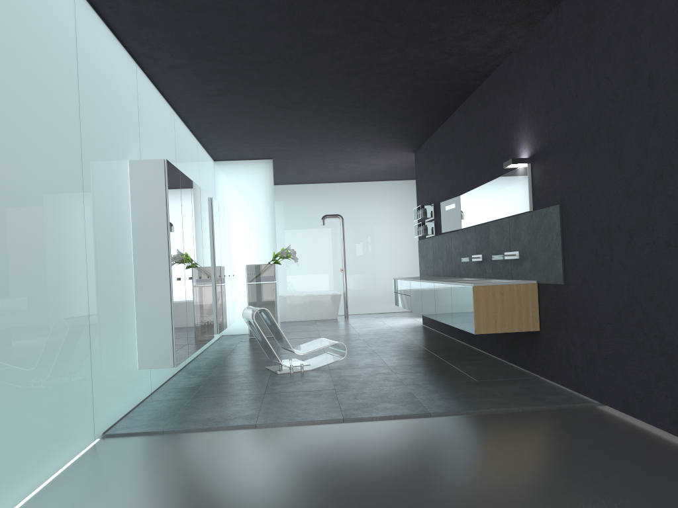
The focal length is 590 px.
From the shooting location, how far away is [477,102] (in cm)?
835

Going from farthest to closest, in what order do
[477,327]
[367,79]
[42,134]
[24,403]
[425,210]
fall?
[425,210]
[367,79]
[477,327]
[42,134]
[24,403]

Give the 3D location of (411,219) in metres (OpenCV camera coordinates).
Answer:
(2.08, -1.36, 16.82)

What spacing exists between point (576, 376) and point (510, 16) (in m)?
3.65

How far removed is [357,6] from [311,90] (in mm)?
2598

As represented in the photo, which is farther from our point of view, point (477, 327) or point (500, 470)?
point (477, 327)

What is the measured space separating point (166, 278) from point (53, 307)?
207cm

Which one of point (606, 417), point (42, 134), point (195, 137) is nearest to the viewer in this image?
point (42, 134)

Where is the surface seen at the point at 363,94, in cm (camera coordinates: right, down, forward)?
(34, -245, 837)

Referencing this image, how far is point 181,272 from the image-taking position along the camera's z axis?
6.70 metres

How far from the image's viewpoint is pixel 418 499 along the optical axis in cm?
335

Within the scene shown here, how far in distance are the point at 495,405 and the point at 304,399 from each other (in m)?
1.90

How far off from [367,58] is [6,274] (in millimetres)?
4823

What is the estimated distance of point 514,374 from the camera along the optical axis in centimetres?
683

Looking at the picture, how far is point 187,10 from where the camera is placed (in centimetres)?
545

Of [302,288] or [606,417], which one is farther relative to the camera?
[302,288]

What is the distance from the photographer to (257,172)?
12723 millimetres

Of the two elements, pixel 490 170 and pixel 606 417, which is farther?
pixel 490 170

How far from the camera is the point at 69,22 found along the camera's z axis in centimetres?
472

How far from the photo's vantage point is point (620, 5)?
15.2ft

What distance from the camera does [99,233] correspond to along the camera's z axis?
520 cm

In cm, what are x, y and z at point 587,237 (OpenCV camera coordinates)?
(227, -26, 535)

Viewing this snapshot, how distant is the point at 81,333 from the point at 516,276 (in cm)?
487
